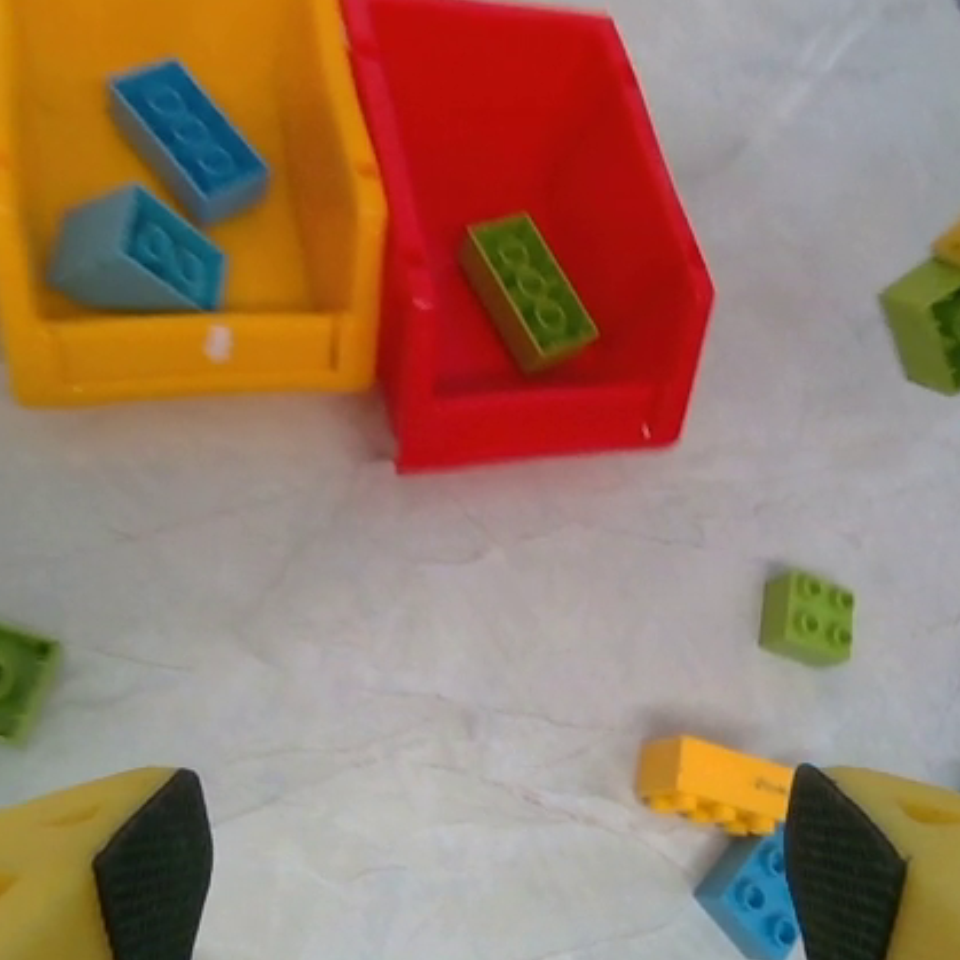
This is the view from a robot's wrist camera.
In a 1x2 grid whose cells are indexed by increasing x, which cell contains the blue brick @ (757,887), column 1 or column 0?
Column 1

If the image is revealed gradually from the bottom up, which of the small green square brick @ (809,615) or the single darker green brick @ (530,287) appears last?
The single darker green brick

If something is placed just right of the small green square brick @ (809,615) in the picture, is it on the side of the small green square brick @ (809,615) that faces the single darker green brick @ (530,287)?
No

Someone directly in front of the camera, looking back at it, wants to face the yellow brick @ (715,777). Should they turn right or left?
Left

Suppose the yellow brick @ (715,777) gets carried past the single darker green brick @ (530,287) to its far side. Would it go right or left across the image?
Left

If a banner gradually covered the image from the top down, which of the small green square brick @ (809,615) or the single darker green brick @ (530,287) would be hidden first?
The single darker green brick

